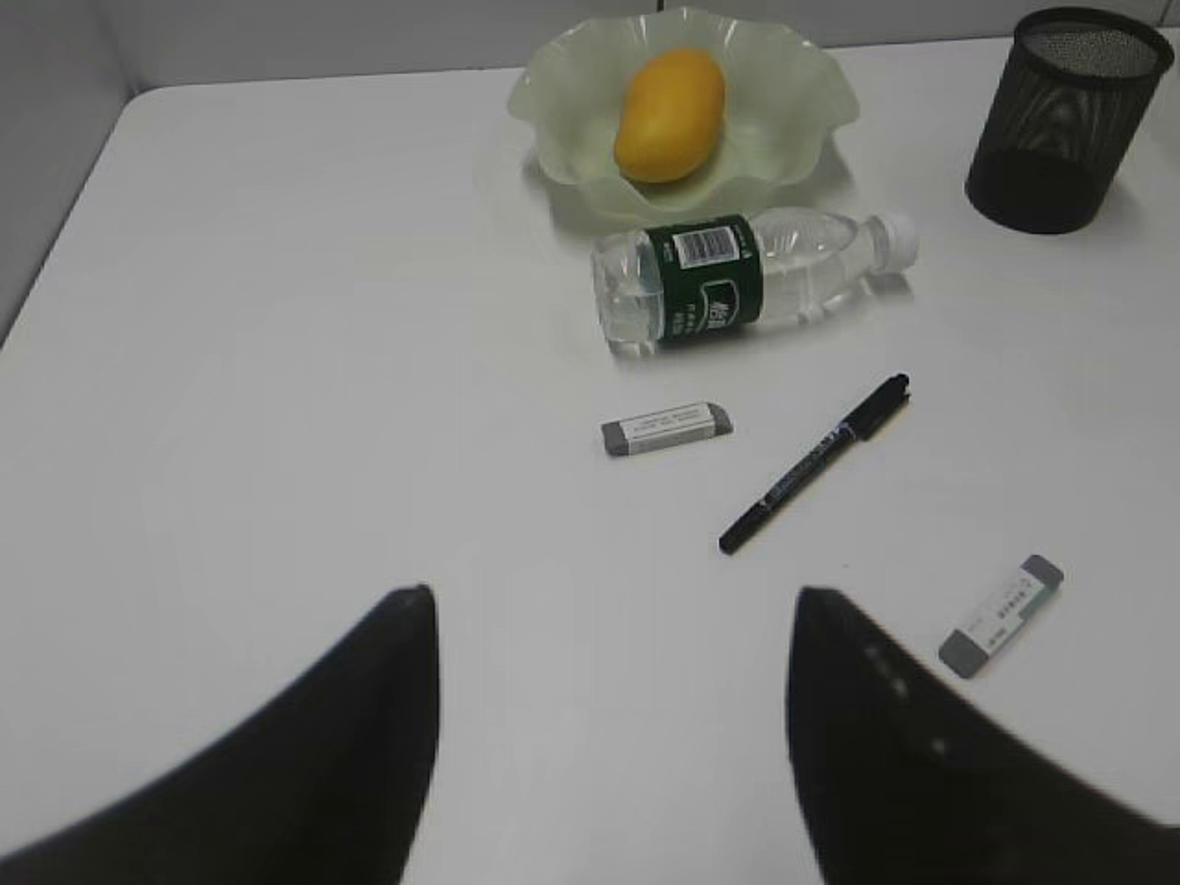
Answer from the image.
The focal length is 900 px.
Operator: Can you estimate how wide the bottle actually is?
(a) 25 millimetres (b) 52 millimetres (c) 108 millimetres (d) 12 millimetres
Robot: (b) 52 millimetres
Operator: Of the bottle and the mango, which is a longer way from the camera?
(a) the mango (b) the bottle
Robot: (a) the mango
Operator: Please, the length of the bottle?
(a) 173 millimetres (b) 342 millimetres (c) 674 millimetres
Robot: (a) 173 millimetres
